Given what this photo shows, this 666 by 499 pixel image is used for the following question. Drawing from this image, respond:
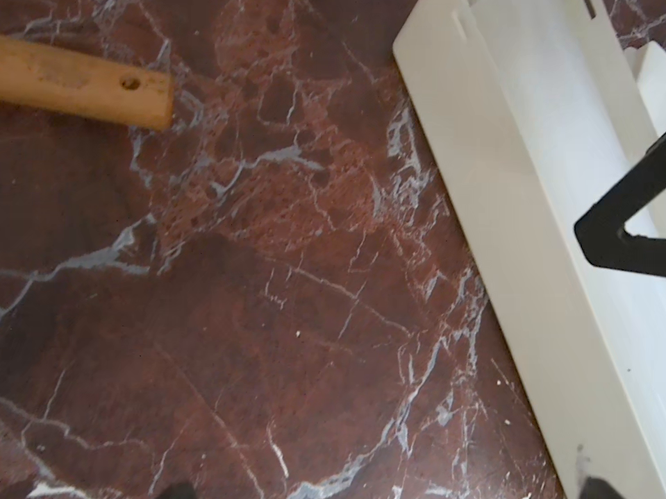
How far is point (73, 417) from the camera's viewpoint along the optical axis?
0.597 ft

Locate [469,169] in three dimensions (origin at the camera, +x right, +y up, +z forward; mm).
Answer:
(68, 37, 224)

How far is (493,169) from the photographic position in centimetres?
20.9

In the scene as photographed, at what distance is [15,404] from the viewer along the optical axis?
0.18m

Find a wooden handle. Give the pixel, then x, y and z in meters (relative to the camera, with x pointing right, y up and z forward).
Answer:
(38, 73), at (-0.104, 0.060, 0.180)

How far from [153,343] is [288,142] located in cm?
10.2

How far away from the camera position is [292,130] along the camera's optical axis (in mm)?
229

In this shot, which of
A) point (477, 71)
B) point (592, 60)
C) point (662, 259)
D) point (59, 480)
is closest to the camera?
point (662, 259)

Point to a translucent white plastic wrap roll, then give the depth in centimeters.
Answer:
(580, 165), 20.8 centimeters

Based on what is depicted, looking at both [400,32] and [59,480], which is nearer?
[59,480]

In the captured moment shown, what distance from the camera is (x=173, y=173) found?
0.21m

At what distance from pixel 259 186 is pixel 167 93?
0.169 feet

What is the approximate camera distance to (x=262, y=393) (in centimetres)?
20.2

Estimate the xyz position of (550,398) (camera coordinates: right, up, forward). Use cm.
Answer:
(10.6, -6.8, 21.8)

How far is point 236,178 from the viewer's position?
8.55 inches

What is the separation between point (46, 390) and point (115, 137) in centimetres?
9.5

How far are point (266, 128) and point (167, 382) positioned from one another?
11.3 centimetres

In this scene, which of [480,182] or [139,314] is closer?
[139,314]

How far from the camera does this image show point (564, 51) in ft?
0.72
